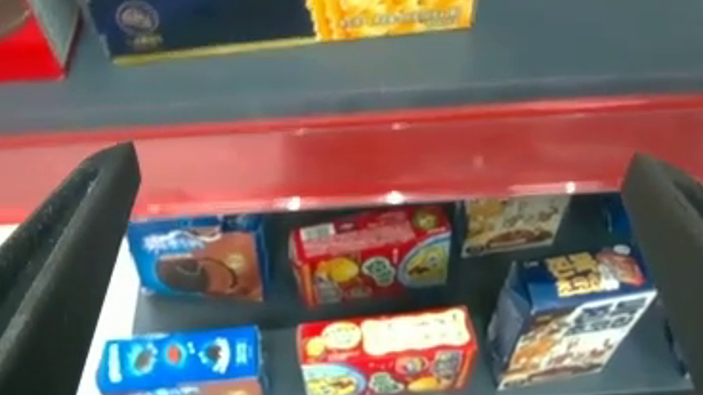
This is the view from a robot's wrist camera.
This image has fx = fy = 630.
Seen from the camera, point (614, 346) lies at a depth of 56.6 centimetres.
Point (235, 392) and point (128, 10) differ in depth, and the closer of them is point (128, 10).
Of point (27, 283) and point (235, 107), the shallower in depth is point (27, 283).
